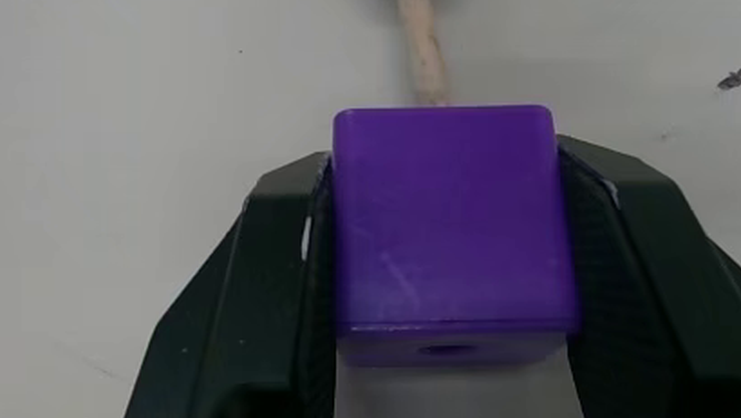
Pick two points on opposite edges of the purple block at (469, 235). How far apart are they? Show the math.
Real span ≈ 2.6 cm
Endpoints: (336, 239), (566, 233)
Span in the image = √((566 - 336)² + (239 - 233)²) = 230 px
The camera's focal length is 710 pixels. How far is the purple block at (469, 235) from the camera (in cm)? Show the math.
Distance = focal length · real span / span in the image = 710 · 2.6 / 230 = 8.0 cm
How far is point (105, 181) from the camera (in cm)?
11.1
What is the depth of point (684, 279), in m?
0.065
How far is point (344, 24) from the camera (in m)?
0.123
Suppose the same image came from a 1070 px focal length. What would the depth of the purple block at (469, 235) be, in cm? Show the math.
Distance = focal length · real span / span in the image = 1070 · 2.6 / 230 = 12.1 cm
